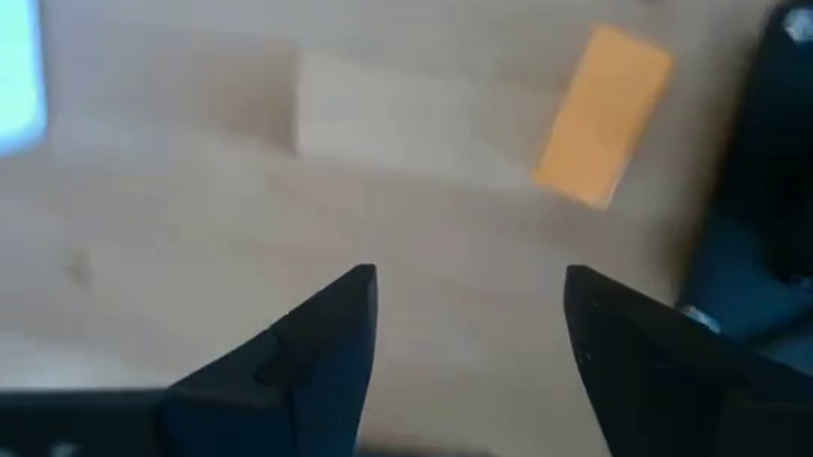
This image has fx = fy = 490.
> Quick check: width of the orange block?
Approximately 3.1 centimeters.
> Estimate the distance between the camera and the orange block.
Somewhere near 18.0 centimeters.
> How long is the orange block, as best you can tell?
Best guess, 6.3 centimeters.
